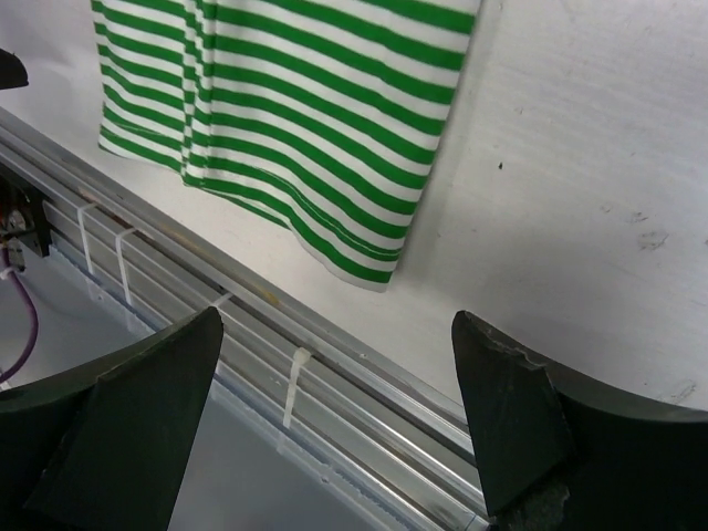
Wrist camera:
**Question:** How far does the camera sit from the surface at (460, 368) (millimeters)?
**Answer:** 140

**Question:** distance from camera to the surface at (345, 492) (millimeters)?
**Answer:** 273

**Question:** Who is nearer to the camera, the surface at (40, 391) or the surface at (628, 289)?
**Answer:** surface at (40, 391)

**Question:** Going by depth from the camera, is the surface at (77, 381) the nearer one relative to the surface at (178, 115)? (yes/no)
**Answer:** Yes

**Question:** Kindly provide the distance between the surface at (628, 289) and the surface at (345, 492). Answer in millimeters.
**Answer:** 216

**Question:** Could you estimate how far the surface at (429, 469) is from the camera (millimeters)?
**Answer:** 221

